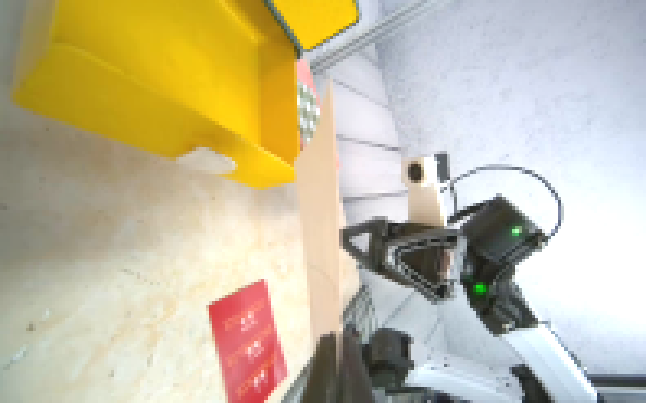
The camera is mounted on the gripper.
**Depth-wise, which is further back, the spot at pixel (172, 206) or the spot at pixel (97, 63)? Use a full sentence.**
Between the spot at pixel (97, 63) and the spot at pixel (172, 206), the one that lies farther from the camera is the spot at pixel (172, 206).

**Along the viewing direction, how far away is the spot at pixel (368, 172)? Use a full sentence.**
The camera is separated from the spot at pixel (368, 172) by 735 millimetres.

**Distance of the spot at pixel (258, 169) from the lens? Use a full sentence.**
The spot at pixel (258, 169) is at a depth of 221 millimetres.

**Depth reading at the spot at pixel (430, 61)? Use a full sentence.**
The spot at pixel (430, 61) lies at roughly 649 millimetres from the camera.

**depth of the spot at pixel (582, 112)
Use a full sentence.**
The spot at pixel (582, 112) appears at a camera distance of 542 millimetres.

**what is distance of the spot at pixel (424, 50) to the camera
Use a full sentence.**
Looking through the camera, the spot at pixel (424, 50) is about 652 millimetres away.

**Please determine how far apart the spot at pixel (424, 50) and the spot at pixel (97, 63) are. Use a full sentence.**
The segment joining the spot at pixel (424, 50) and the spot at pixel (97, 63) has a length of 768 millimetres.

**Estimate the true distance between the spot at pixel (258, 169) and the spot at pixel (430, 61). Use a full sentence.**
From the spot at pixel (258, 169) to the spot at pixel (430, 61) it is 668 millimetres.

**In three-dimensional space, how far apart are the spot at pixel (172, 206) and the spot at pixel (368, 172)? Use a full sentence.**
The segment joining the spot at pixel (172, 206) and the spot at pixel (368, 172) has a length of 586 millimetres.

